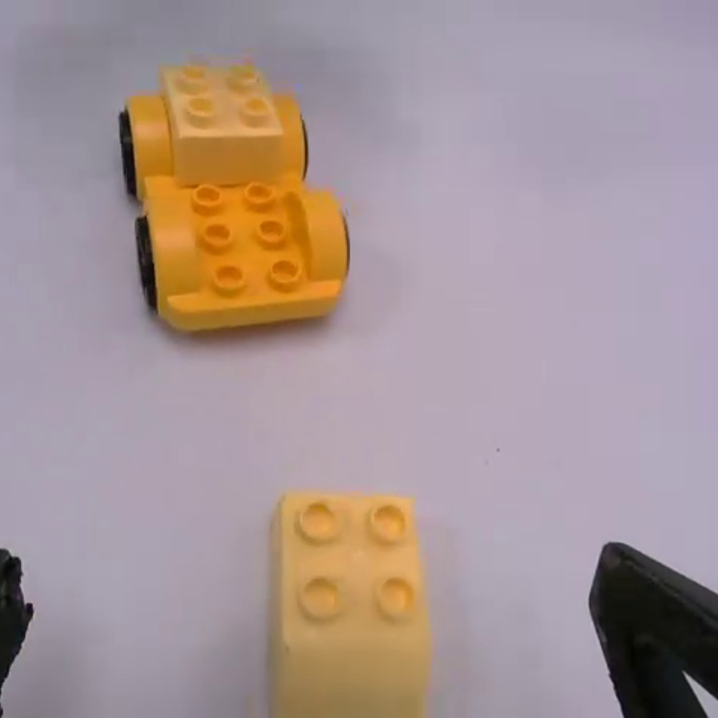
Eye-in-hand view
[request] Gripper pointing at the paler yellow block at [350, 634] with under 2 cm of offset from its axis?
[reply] No
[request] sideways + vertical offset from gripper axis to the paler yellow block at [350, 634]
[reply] 0.9 cm to the right and 3.2 cm down
